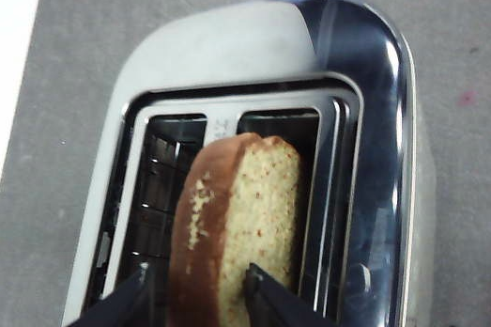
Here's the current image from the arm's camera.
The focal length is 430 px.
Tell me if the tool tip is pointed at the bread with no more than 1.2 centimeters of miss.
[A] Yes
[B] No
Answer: [B]
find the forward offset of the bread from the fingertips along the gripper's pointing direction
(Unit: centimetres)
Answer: 1.7 centimeters
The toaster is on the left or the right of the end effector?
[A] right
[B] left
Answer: [A]
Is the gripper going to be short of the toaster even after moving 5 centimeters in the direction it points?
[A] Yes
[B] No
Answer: [A]
